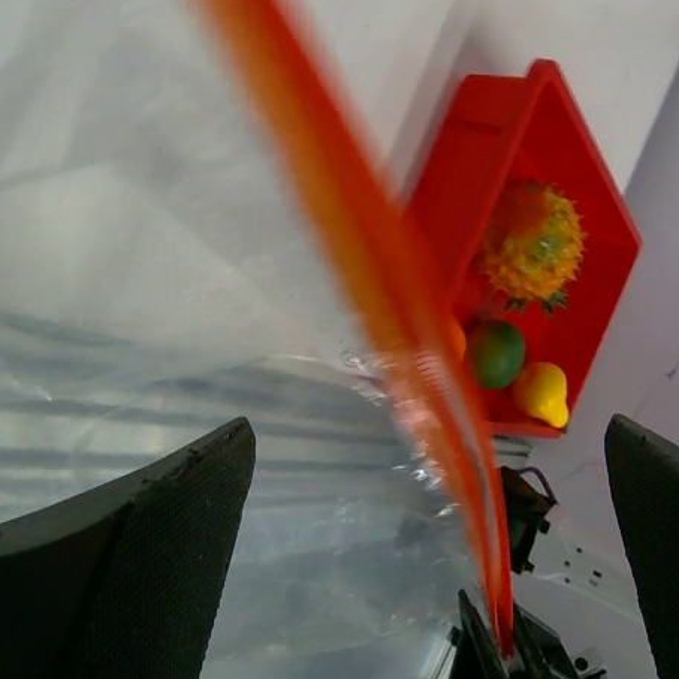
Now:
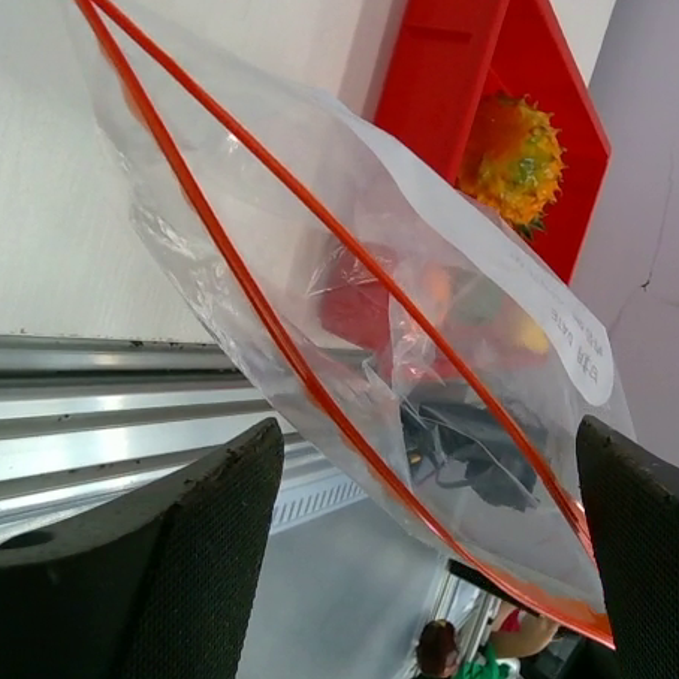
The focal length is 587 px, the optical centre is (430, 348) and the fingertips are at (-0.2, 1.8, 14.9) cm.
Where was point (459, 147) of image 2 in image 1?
[482, 221]
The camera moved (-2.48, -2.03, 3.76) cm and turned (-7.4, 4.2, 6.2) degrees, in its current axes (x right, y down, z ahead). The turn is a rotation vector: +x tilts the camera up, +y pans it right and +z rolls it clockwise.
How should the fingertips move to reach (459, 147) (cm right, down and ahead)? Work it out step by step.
Match in image 1: (482, 221)
Lens distortion: small
Without the rotation = (482, 221) rotated by (7.4, -4.2, -6.2) degrees = (421, 137)
Shift in x = 421 − 459 = -38 px
Pixels from centre = 421 − 430 = -9 px
Depth = (focal length × move right − pixels from centre × move ahead) ÷ shift = (587 × (-2.48) − (-9) × 3.76) ÷ (-38) = (-1455.76 − (-33.84)) ÷ (-38) = -1421.92 ÷ (-38) = 37.4 cm
Right of the camera = (x − centre x) × depth ÷ focal length = (459 − 430) × 37.4 ÷ 587 = 1.8 cm
Down from the camera = (y − centre y) × depth ÷ focal length = (147 − 348) × 37.4 ÷ 587 = -12.8 cm
Offset = (right, down, depth) − fingertips = (1.8, -12.8, 37.4) − (-0.2, 1.8, 14.9) = (2.0, -14.6, 22.5) cm
Between the fingers? no
